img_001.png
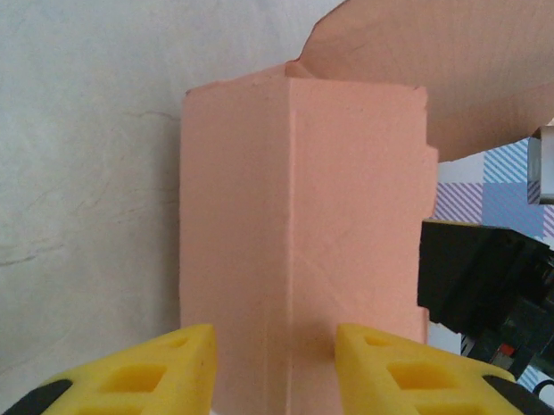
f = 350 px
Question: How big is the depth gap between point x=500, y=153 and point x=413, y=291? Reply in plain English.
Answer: Depth difference is 0.482m.

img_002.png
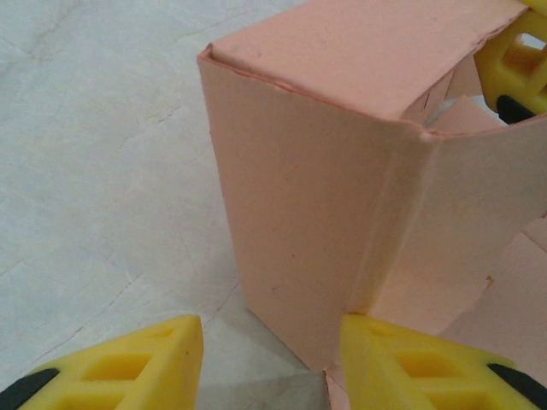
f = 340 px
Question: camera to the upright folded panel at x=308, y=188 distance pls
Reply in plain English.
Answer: Close to 0.065m.

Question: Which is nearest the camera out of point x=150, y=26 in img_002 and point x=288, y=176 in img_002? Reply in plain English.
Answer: Point x=288, y=176 in img_002 is nearer.

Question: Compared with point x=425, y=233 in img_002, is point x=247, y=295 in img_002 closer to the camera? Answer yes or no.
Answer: No.

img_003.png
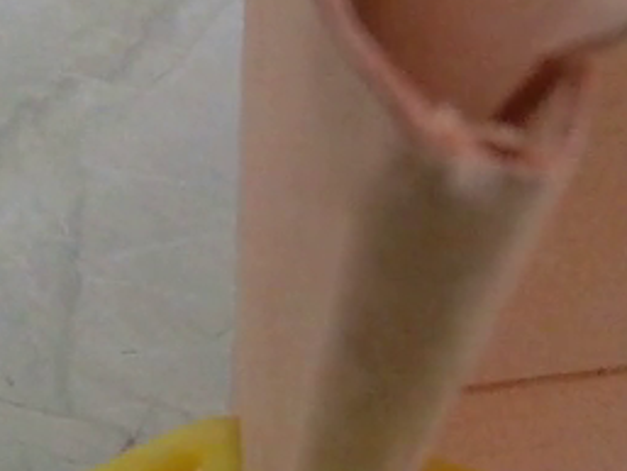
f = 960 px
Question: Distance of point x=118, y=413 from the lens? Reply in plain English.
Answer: 0.228m from the camera.

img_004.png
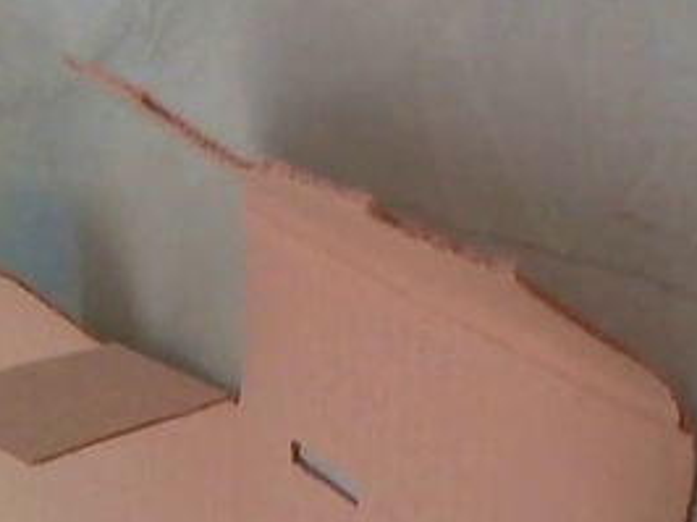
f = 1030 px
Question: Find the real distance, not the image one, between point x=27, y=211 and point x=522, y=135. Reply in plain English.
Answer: approx 0.181m

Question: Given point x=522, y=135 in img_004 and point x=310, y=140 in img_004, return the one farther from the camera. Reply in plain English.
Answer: Point x=310, y=140 in img_004, by depth.

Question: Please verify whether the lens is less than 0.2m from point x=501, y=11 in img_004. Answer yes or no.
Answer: Yes.

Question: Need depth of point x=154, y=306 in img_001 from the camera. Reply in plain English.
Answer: Its depth is about 0.126m.

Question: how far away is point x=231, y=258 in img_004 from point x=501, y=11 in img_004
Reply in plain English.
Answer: Close to 0.084m.

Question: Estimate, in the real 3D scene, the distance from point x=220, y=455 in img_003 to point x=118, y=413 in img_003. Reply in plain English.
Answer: They're about 0.149m apart.

